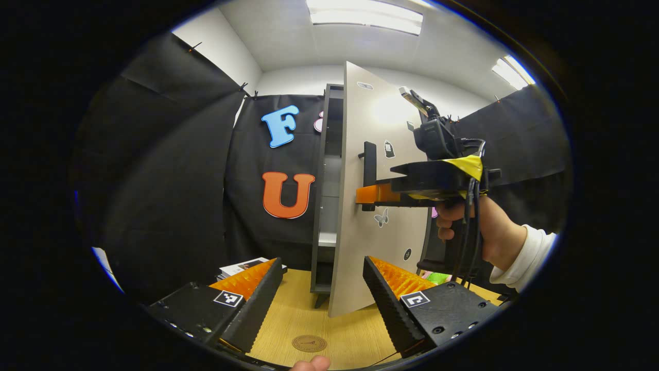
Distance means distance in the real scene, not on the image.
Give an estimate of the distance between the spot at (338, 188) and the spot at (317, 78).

Measured point to point, the spot at (338, 188) and the spot at (317, 78) are 1472 mm apart.

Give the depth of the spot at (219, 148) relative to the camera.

The spot at (219, 148) lies at roughly 802 mm from the camera.

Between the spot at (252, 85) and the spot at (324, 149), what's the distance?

The segment joining the spot at (252, 85) and the spot at (324, 149) has a length of 1605 mm.

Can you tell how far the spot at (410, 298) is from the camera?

The range from the camera to the spot at (410, 298) is 66 mm.

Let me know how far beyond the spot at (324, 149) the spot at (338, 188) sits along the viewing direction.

The distance from the camera to the spot at (338, 188) exceeds that to the spot at (324, 149) by 244 mm.

